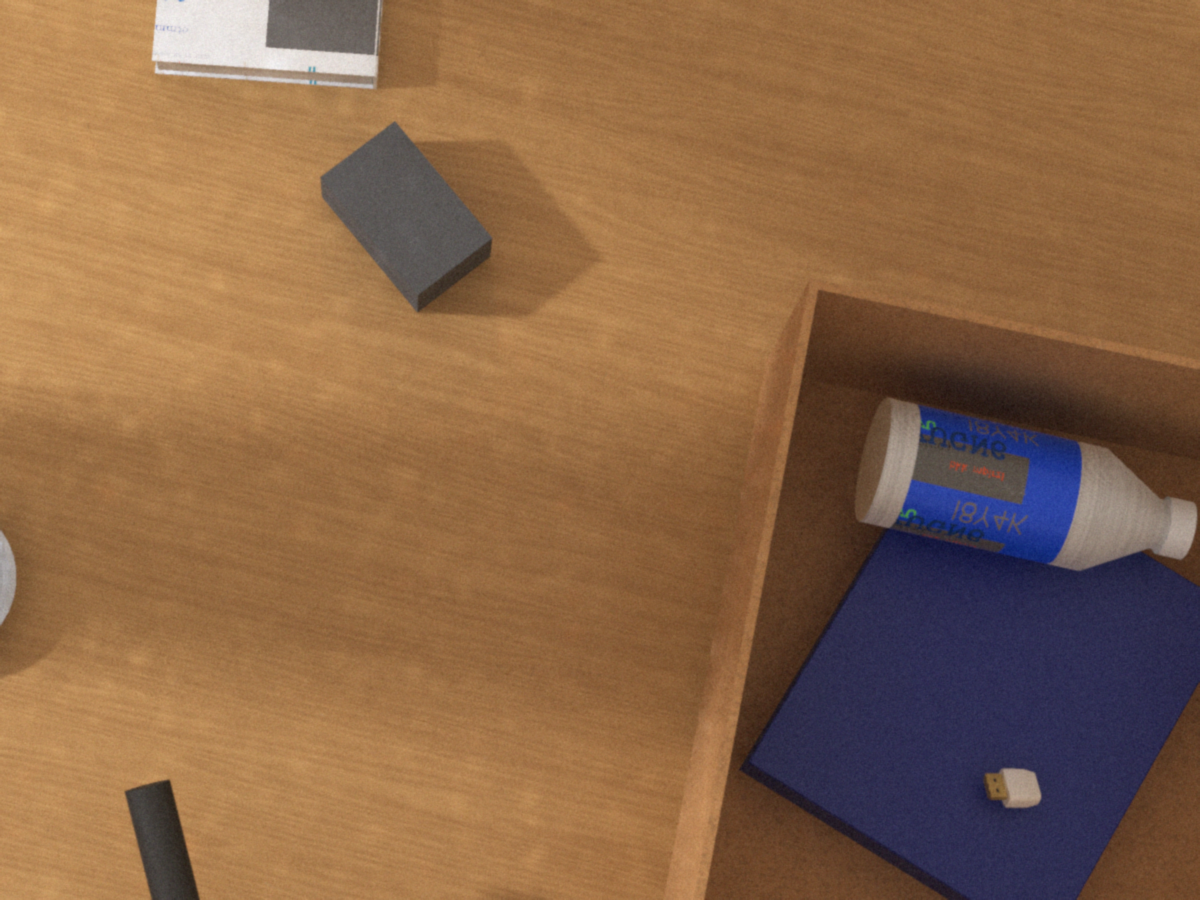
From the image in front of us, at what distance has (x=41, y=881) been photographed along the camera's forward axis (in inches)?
57.50

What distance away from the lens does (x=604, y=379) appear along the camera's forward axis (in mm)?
1536

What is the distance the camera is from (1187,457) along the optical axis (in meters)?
1.54

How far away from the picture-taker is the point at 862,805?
4.776ft

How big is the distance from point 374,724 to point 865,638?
0.26 meters

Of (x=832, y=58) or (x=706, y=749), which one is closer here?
(x=706, y=749)

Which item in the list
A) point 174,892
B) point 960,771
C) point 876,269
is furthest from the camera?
point 876,269

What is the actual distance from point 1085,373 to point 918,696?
0.19m

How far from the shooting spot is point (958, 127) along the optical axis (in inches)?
62.19

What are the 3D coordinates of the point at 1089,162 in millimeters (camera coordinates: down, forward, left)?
(-158, 1581, -269)

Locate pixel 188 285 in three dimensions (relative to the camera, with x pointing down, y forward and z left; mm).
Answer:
(-88, 1531, 219)

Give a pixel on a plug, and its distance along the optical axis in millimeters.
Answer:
(1013, 788), 1447 millimeters

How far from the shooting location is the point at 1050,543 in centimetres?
143.8

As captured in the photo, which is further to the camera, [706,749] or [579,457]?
[579,457]

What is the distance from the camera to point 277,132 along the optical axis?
1552mm

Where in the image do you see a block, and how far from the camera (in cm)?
(406, 216), 151.0 cm

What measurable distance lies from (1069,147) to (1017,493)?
24.9 cm

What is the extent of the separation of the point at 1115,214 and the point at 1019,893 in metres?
0.38

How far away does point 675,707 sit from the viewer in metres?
1.50
